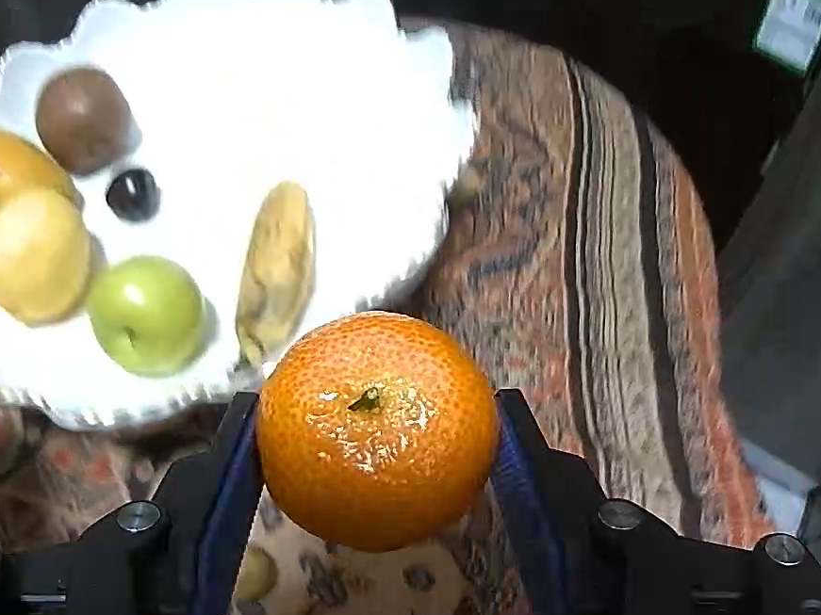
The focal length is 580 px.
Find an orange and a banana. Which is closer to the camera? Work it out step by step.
Orange: at (375, 417), depth ≈ 9.3 cm
Banana: at (281, 251), depth ≈ 23.3 cm
Comparison: 9.3 < 23.3
Closer to the camera: orange
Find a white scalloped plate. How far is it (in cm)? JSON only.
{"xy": [250, 89], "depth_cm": 32.7}
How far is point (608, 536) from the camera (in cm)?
6.7
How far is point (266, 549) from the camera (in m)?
0.191
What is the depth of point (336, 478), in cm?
9.0
